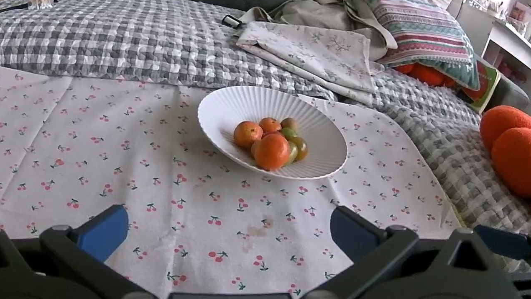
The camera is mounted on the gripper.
**which direction does the striped pillow located at (429, 37) need to be dragged to reach the orange located at (271, 153), right or left?
[A] right [B] left**
[B] left

**Is the orange located at (271, 153) a place that the striped pillow located at (429, 37) reaches by moving closer to the camera or farther from the camera?
[A] farther [B] closer**
[B] closer

**How should the orange located at (271, 153) be displaced, using the camera's left/right, up/down and forward/back directions, so that it sits where the white ribbed bowl located at (223, 109) is?
[A] right by 2 in / down by 2 in / forward by 4 in [B] left by 2 in / down by 2 in / forward by 4 in [C] right by 2 in / up by 2 in / forward by 4 in [D] left by 2 in / up by 2 in / forward by 4 in**
[D] left by 2 in / up by 2 in / forward by 4 in

**which way does the striped pillow located at (429, 37) move in the image to get to the white ribbed bowl located at (223, 109), up or down?
[A] down [B] up**
[A] down

